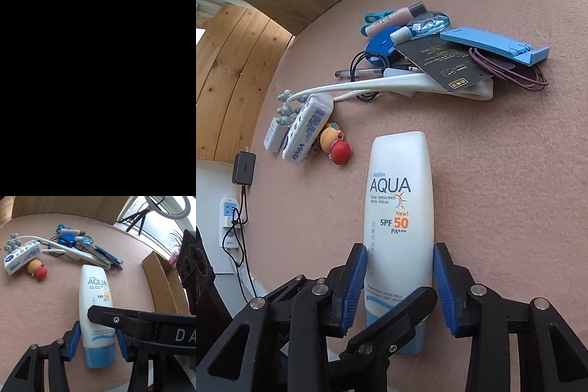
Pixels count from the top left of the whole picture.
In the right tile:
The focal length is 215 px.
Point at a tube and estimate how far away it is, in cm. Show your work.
Location: (400, 168)
Edge pixels: (364, 227), (433, 227)
Size in pixels = 433 − 364 = 69 px
Physical size ≈ 3.8 cm
Depth = focal length × physical size ÷ size in pixels = 215 × 3.8 ÷ 69 = 11.8 cm
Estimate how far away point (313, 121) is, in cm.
18.6
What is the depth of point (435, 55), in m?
0.13
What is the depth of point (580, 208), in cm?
8.7
